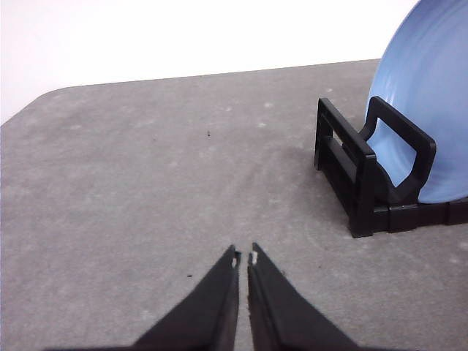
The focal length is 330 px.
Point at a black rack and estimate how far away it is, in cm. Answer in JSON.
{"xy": [377, 206], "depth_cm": 27.3}
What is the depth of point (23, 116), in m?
0.591
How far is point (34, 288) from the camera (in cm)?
26.0
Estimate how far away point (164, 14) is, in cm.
63.0
